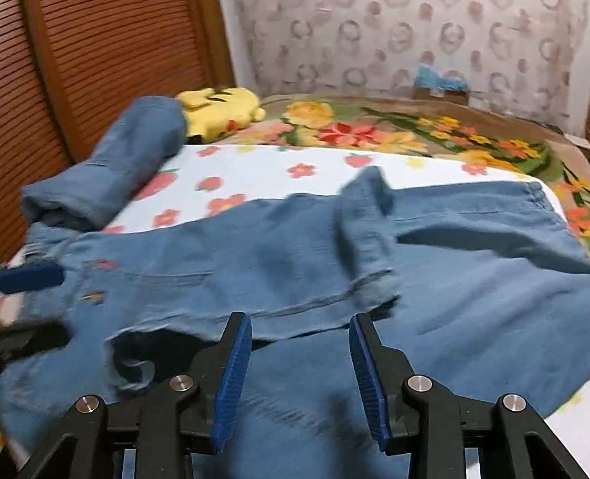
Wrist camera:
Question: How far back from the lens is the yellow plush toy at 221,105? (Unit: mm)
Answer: The depth is 1076 millimetres.

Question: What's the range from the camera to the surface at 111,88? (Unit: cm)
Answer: Estimated at 81.6 centimetres.

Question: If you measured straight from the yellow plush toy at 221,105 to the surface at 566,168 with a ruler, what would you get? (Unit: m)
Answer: 1.209 metres

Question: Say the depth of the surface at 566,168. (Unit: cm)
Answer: The camera is 77.3 centimetres from the surface at 566,168.

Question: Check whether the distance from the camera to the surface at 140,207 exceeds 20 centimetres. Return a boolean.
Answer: true

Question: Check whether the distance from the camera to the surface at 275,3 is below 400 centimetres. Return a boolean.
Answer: true

